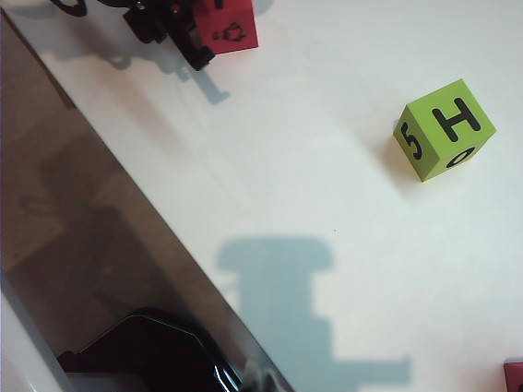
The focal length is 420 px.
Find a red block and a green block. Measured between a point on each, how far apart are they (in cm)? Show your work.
Red block: pixel (226, 28), depth ≈ 36.5 cm
Green block: pixel (441, 129), depth ≈ 31.8 cm
Difference in the image plane ≈ 19.6 cm
Depth difference = 36.5 − 31.8 = 4.7 cm
Straight-line distance = √(difference in the image plane² + depth difference²) = √(19.6² + 4.7²) = 20.2 cm
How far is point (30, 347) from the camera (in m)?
0.332
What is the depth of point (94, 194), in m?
1.138
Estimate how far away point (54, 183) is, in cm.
114.6
